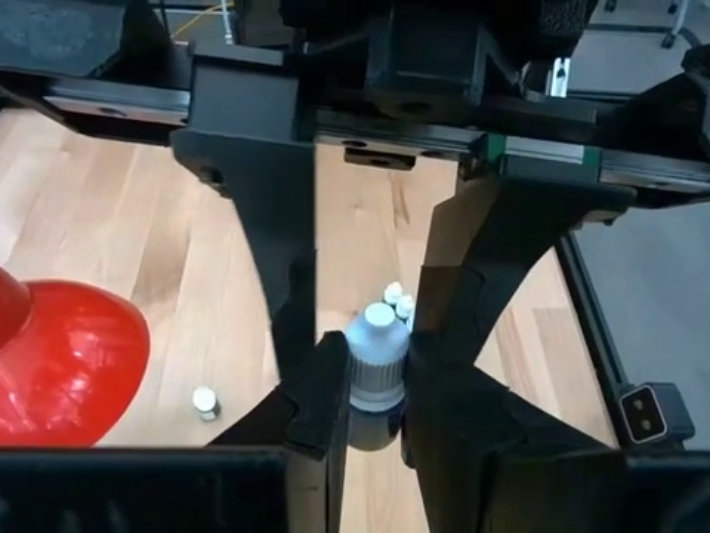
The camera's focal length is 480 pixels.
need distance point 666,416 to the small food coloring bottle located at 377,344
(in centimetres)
~40.8 centimetres
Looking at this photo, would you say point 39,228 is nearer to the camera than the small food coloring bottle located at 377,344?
nope
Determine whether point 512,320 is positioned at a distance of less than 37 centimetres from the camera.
nope
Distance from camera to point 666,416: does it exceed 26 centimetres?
yep
